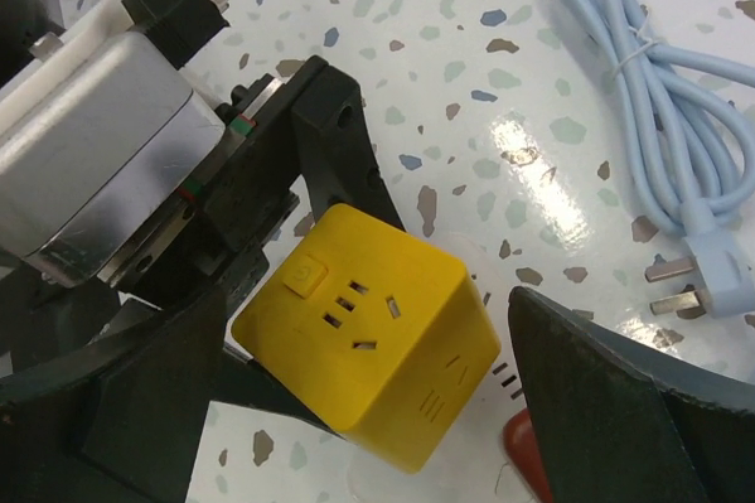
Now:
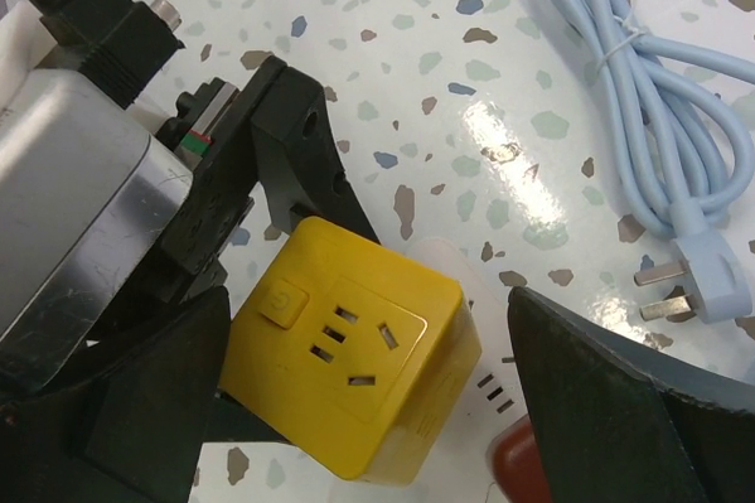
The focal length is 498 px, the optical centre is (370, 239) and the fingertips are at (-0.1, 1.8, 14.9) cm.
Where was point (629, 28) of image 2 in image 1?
[643, 38]
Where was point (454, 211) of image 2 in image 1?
[474, 210]
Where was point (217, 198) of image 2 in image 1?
[259, 178]
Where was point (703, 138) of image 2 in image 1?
[715, 142]
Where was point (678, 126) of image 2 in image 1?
[691, 131]
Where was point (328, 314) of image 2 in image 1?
[343, 287]
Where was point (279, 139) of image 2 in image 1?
[315, 127]
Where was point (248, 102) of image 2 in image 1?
[290, 94]
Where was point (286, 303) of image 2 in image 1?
[307, 275]
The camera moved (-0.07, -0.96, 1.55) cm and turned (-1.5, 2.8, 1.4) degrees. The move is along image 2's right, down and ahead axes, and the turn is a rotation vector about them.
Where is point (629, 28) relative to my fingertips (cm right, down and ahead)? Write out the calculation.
In image 1: (643, 38)
Lens distortion: small
Corrected for the turn = (643, 38) rotated by (1.5, -2.8, -1.4) degrees = (610, 22)
Parallax in x = 610 - 629 = -19 px
Pixels from centre = 610 - 370 = 240 px
Depth = (focal length × move right - pixels from centre × move ahead) / parallax = (498 × (-0.07) - 240 × 1.55) / (-19) = (-34.86 - 372) / (-19) = -406.86 / (-19) = 21.4 cm
Right of the camera ≈ 11.3 cm
Down from the camera ≈ -9.2 cm
From the fingertips = (right, down, depth) - fingertips = (11.3, -9.2, 21.4) - (-0.1, 1.8, 14.9) = (11.4, -11.0, 6.5) cm
Between the fingers? no
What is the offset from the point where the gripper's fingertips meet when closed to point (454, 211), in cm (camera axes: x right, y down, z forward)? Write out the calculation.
In image 1: (474, 210)
Lens distortion: small
Corrected for the turn = (474, 210) rotated by (1.5, -2.8, -1.4) degrees = (448, 195)
Parallax in y = 195 - 211 = -16 px
Pixels from centre = 195 - 239 = -44 px
Depth = (focal length × move down - pixels from centre × move ahead) / parallax = (498 × (-0.96) - (-44) × 1.55) / (-16) = (-478.08 - (-68.2)) / (-16) = -409.88 / (-16) = 25.6 cm
Right of the camera = (x - centre x) × depth / focal length = (454 - 370) × 25.6 / 498 = 4.3 cm
Down from the camera = (y - centre y) × depth / focal length = (211 - 239) × 25.6 / 498 = -1.4 cm
From the fingertips = (right, down, depth) - fingertips = (4.3, -1.4, 25.6) - (-0.1, 1.8, 14.9) = (4.4, -3.2, 10.7) cm
Between the fingers? no
